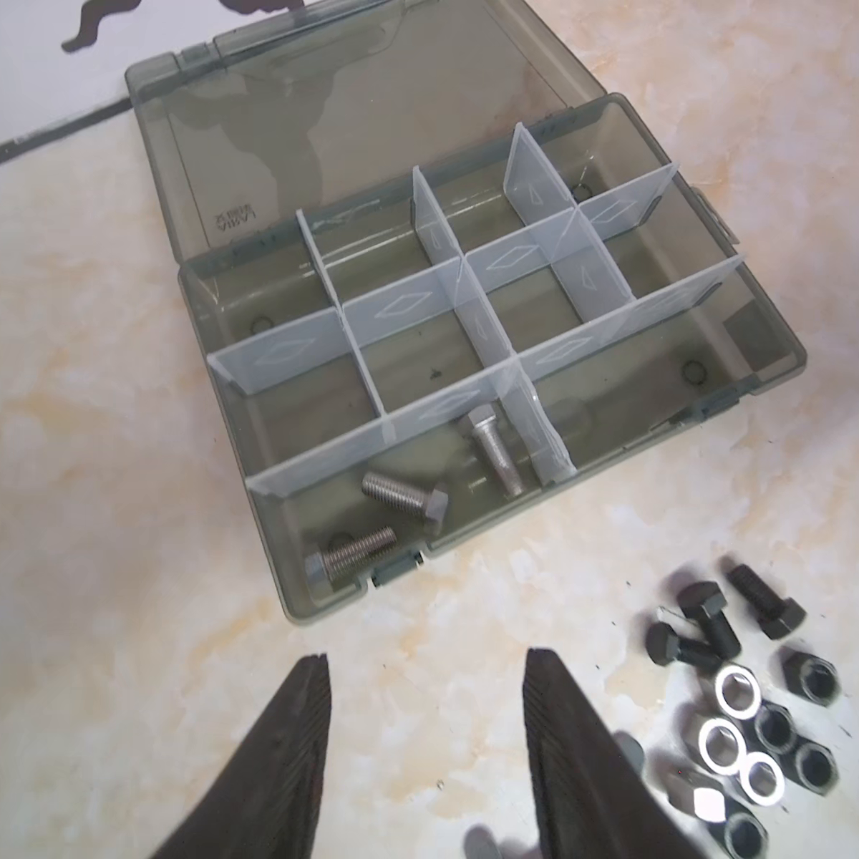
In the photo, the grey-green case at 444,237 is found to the right of the gripper.
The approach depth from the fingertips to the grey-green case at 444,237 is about 22.1 cm.
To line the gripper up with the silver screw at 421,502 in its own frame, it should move 0.3 cm right and 7.2 cm down.
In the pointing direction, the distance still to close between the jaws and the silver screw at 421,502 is 15.2 cm.
